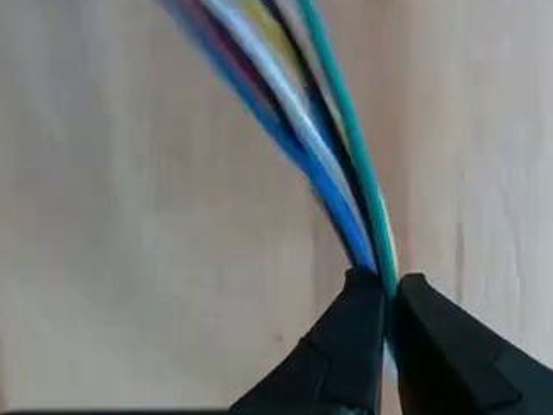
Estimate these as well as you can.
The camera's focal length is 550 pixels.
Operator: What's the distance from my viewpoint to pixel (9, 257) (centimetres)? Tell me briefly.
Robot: Pixel (9, 257) sits 15.2 centimetres from the camera.
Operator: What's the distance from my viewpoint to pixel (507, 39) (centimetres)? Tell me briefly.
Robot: Pixel (507, 39) sits 15.5 centimetres from the camera.
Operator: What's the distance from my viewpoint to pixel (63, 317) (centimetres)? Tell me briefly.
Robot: Pixel (63, 317) sits 15.8 centimetres from the camera.
